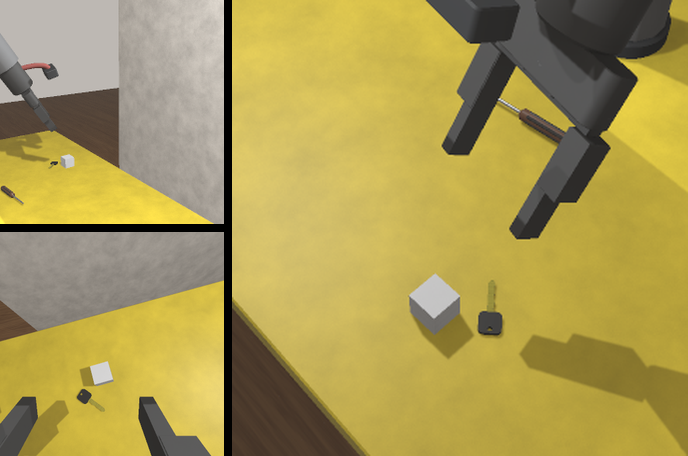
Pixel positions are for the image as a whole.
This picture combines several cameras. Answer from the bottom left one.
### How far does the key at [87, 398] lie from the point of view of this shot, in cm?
27.5cm.

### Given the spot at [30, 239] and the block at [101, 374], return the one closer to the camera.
The block at [101, 374].

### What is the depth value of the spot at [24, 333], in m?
1.201m.

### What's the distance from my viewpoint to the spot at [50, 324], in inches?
38.3in.

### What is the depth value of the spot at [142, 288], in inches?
34.9in.

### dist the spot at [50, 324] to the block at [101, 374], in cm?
81.8cm.

